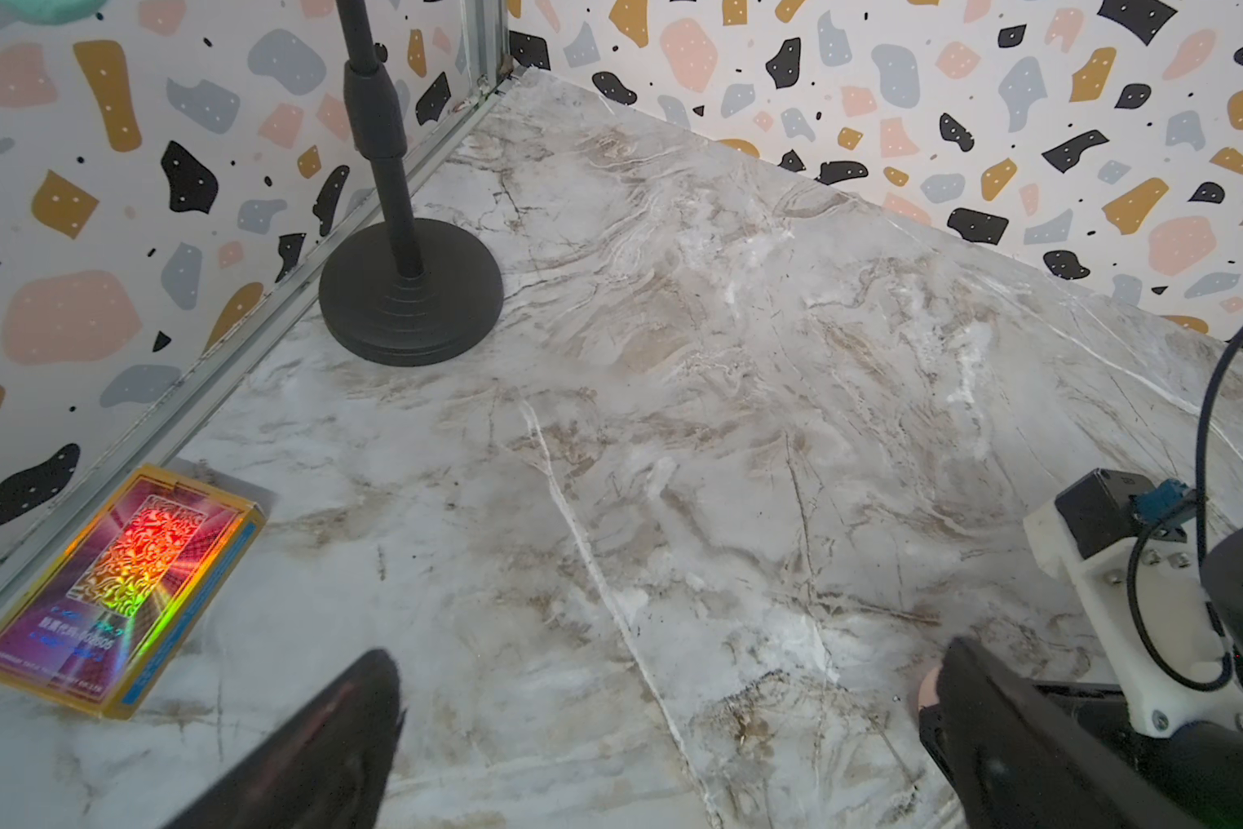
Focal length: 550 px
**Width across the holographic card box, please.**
6.4 cm.

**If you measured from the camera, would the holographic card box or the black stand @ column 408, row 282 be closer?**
The holographic card box.

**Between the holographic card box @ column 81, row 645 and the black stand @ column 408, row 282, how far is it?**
22.2 cm.

